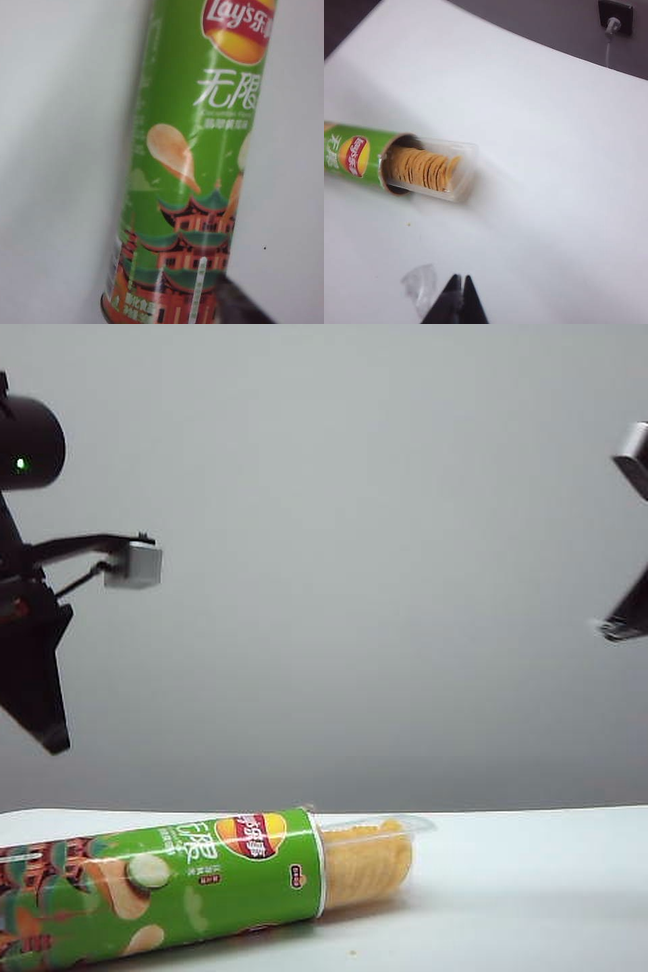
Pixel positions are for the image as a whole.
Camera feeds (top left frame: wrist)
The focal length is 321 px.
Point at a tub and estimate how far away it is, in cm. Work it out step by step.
Position in the image: (192, 161)
Endpoints: (132, 143), (245, 162)
Apparent size = sqrt((245 - 132)^2 + (162 - 143)^2) = 115 px
Real size: about 5.6 cm
Depth = focal length * real size / apparent size = 321 * 5.6 / 115 = 15.6 cm
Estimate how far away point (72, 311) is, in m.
0.223
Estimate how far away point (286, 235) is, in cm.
22.2
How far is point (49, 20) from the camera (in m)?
0.215
